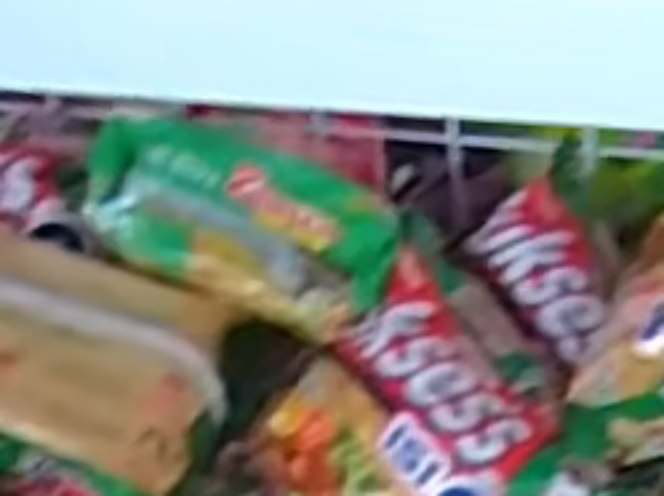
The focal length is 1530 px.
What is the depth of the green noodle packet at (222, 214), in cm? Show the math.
Edge pixels: (85, 157), (386, 280)
True span ≈ 13.6 cm
Span in the image = √((386 - 85)² + (280 - 157)²) = 325 px
Depth = focal length · true span / span in the image = 1530 · 13.6 / 325 = 64.0 cm
